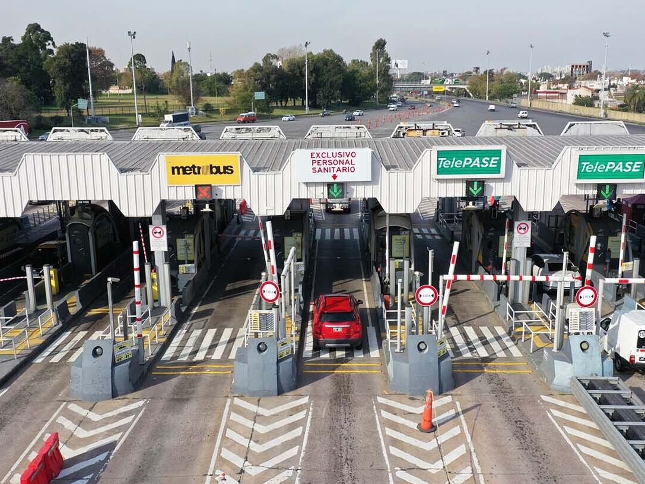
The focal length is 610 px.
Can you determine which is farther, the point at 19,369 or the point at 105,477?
the point at 19,369

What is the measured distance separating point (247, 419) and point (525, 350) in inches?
385

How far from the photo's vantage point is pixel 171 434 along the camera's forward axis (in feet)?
51.4

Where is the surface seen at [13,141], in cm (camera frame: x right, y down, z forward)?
(-1796, -588, 3624)

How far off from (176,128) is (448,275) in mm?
24615

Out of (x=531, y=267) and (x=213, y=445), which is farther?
(x=531, y=267)

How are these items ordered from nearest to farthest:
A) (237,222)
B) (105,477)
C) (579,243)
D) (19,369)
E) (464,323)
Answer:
(105,477), (19,369), (464,323), (579,243), (237,222)

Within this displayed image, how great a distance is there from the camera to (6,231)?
31.6 metres

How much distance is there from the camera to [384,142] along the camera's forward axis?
104ft

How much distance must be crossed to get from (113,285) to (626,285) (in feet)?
76.2

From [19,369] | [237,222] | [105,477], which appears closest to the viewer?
[105,477]

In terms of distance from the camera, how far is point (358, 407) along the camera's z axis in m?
16.9

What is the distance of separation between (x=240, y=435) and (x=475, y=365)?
323 inches

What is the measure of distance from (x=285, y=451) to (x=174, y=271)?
49.1 ft

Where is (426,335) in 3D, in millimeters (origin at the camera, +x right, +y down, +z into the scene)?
(3024, 2712, 17656)

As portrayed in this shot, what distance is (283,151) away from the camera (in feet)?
94.1

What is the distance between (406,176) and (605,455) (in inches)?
483

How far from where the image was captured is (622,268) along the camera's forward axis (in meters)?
23.7

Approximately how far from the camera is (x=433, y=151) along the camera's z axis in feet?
74.7

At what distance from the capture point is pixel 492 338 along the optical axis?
22.0 meters

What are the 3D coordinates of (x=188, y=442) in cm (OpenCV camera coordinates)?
(-330, 495, 1527)

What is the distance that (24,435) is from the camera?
15736mm

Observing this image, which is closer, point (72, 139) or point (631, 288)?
point (631, 288)
